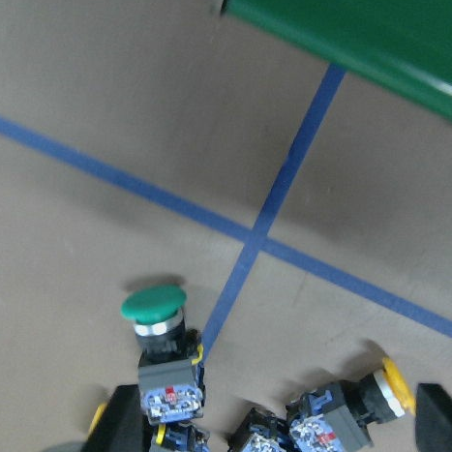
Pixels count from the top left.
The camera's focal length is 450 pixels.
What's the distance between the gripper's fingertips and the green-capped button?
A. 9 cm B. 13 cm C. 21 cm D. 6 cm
B
